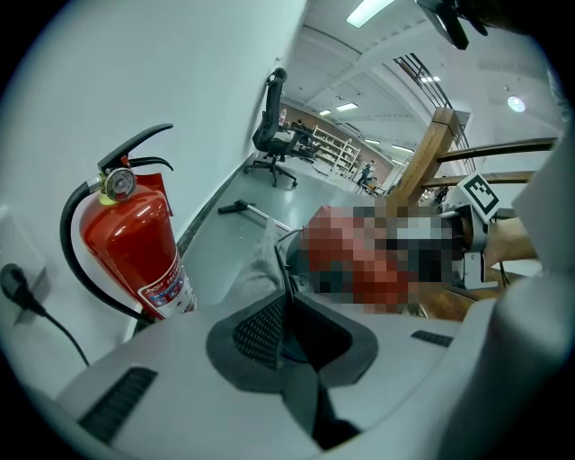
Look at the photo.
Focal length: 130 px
Q: Camera-wise, pixel (318, 110) or pixel (254, 174), which is closer?
A: pixel (254, 174)
Q: Would you say pixel (203, 292) lies more than 0.2 m from where the camera is? Yes or no?
A: Yes.
Q: Tell me the distance between the camera and pixel (216, 207). Measure in metres. Number only.
A: 0.8
Q: What's the range from the camera to pixel (258, 121) (metres)? Number only.
A: 1.4
Q: Report the depth value at pixel (214, 127). Measure in metres. Number only.
A: 0.5
Q: Give an estimate of the distance between pixel (318, 110) and pixel (375, 173). Measure in metres. Number only.
A: 3.6
Q: Guess how far pixel (375, 173) is from the lens. Measure in metres. Number only.
A: 4.9
